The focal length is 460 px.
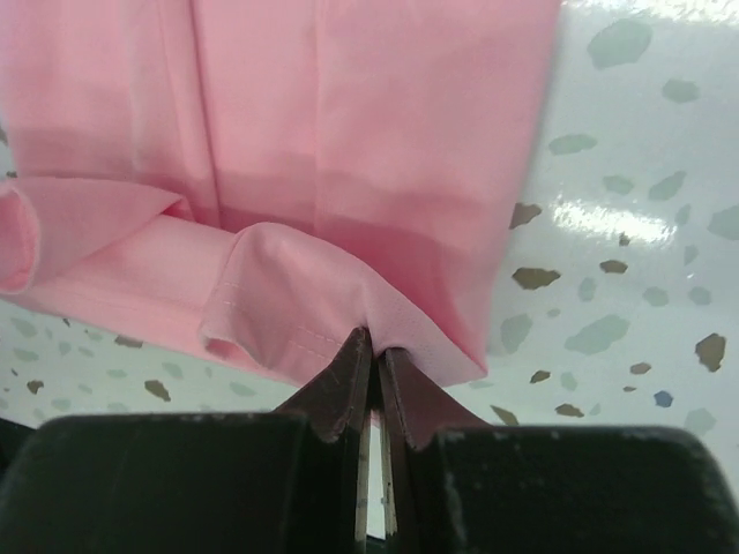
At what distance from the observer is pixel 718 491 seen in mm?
31

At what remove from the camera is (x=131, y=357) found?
0.935 feet

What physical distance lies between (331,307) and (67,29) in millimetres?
174

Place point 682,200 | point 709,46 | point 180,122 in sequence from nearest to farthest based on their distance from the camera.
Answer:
point 709,46 < point 682,200 < point 180,122

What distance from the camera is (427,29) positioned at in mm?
159

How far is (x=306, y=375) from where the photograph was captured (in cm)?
16.3

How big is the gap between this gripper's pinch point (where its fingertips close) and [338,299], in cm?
1.8

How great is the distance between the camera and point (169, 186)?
0.212 metres

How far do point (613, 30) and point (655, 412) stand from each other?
168 millimetres

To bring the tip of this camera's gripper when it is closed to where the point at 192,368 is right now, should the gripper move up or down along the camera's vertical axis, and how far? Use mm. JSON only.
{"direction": "down", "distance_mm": 34}

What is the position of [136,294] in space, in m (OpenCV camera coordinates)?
(-0.092, 0.004, 0.172)

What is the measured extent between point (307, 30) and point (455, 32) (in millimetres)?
56

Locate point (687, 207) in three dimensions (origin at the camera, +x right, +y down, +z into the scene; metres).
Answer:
(0.118, -0.029, 0.171)

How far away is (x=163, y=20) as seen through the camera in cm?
18.3

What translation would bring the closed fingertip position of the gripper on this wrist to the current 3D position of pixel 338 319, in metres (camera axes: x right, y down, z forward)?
(-0.012, -0.006, 0.007)

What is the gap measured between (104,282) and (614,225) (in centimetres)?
20.1

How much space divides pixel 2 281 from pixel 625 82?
241 millimetres

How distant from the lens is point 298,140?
0.191 metres

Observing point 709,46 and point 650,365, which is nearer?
point 709,46

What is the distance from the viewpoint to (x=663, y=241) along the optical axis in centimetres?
17.9

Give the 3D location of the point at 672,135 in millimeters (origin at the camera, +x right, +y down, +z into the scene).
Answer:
(106, -54, 162)

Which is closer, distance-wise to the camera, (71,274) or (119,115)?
(71,274)

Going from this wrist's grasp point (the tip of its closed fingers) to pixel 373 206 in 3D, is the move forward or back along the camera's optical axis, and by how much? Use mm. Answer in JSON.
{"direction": "forward", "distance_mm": 39}

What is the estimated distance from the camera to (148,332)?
176 mm

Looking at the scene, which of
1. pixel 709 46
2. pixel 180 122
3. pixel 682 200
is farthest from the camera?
pixel 180 122

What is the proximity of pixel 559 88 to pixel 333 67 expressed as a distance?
0.084 meters
